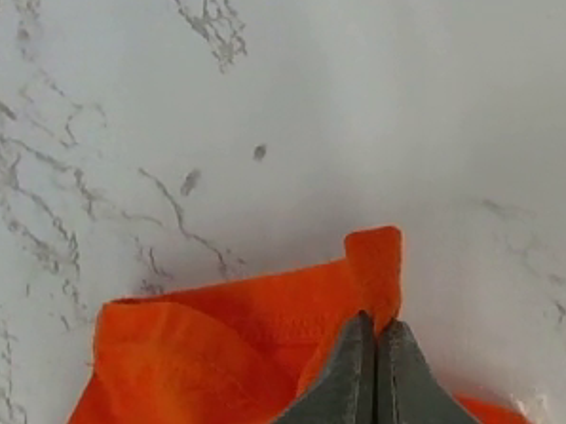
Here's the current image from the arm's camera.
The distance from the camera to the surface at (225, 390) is 23.1 cm.
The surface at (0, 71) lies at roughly 28.3 cm from the camera.
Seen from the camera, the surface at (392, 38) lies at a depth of 26.0 cm.
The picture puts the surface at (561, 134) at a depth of 24.7 cm.
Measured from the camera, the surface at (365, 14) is 26.3 cm away.
